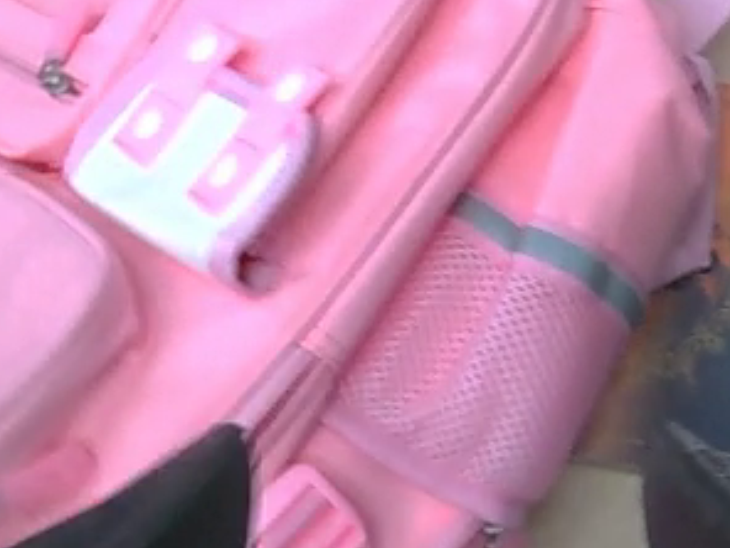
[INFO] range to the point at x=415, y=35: 31.9 centimeters.
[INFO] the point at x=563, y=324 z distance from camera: 29.2 centimeters.
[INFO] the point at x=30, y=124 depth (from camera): 39.5 centimeters.
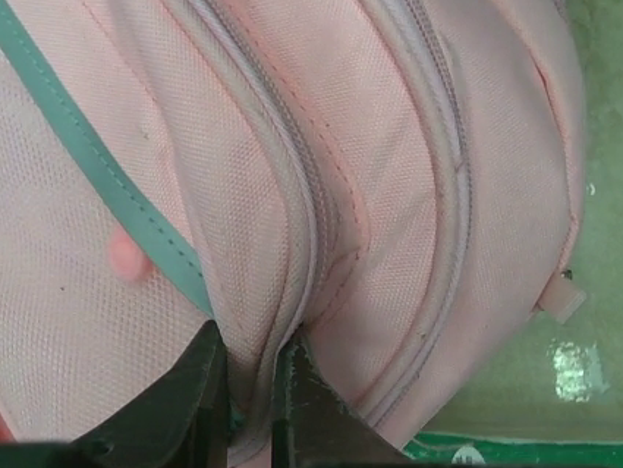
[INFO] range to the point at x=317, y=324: 13.0 centimeters.
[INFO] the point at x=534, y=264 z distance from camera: 14.8 centimeters.
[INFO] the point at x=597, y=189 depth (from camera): 25.8 centimeters.
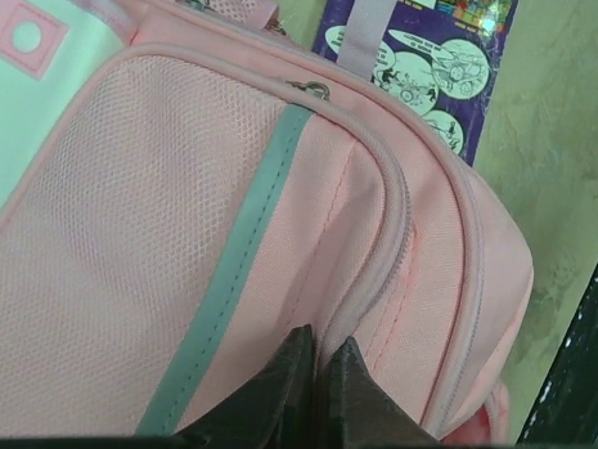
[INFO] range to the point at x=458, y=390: 14.9 centimeters.
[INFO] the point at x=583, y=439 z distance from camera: 37.2 centimeters.
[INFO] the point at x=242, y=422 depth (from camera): 7.9 centimeters.
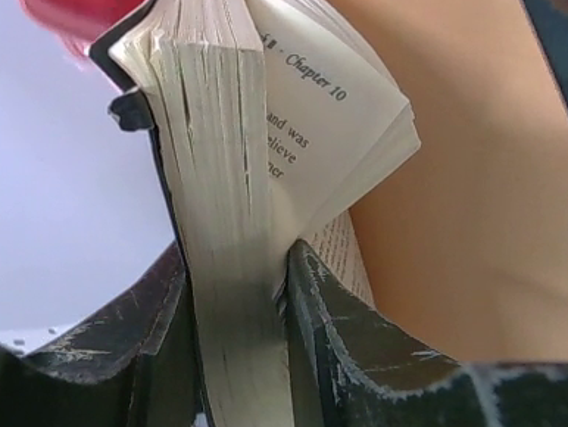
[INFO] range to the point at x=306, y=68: 13.9 centimeters.
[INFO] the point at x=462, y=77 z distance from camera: 17.1 centimeters.
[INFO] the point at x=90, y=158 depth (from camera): 71.7 centimeters.
